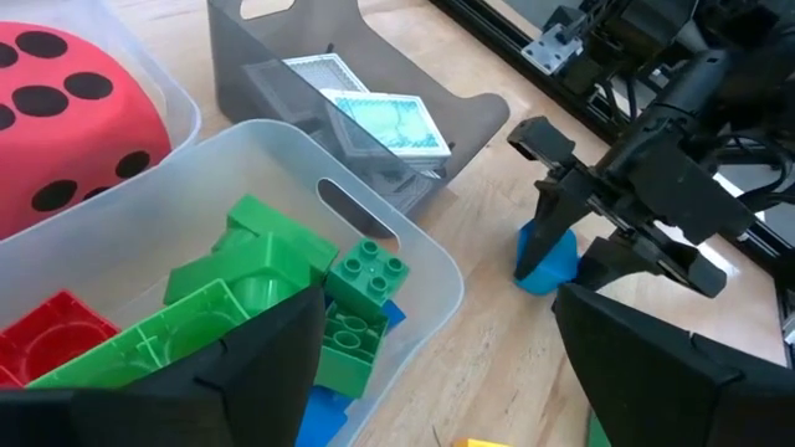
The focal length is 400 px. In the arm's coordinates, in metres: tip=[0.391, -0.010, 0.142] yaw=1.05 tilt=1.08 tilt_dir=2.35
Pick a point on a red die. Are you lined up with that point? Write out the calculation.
Red die: pixel (75, 112)
Going straight down, the gripper lands at: (333, 387)
Gap right in the image ≈ -0.129 m
Gap up in the image ≈ 0.086 m
Image right, in the arm's axes = (cos(yaw), sin(yaw)) = (cos(1.05), sin(1.05)) = (0.498, 0.867)
Image up, in the arm's axes = (-sin(yaw), cos(yaw)) = (-0.867, 0.498)
Move = gap right × image right + gap up × image up = -0.129 × (0.498, 0.867) + 0.086 × (-0.867, 0.498) = (-0.139, -0.069) m
Target = tip + move = (0.391, -0.010) + (-0.139, -0.069) = (0.252, -0.079) m
Length of the move = √((-0.139)² + (-0.069)²) = 0.155 m
Lined up (within 0.02 m)? 0.155 ≥ 0.02, so no
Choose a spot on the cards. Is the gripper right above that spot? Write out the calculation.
Cards: pixel (373, 112)
Going straight down, the gripper lands at: (333, 387)
Gap right in the image ≈ 0.011 m
Gap up in the image ≈ 0.207 m
Image right, in the arm's axes = (cos(yaw), sin(yaw)) = (cos(1.05), sin(1.05)) = (0.498, 0.867)
Image up, in the arm's axes = (-sin(yaw), cos(yaw)) = (-0.867, 0.498)
Move = gap right × image right + gap up × image up = 0.011 × (0.498, 0.867) + 0.207 × (-0.867, 0.498) = (-0.174, 0.113) m
Target = tip + move = (0.391, -0.010) + (-0.174, 0.113) = (0.217, 0.103) m
Length of the move = √((-0.174)² + 0.113²) = 0.207 m
Lined up (within 0.02 m)? 0.207 ≥ 0.02, so no
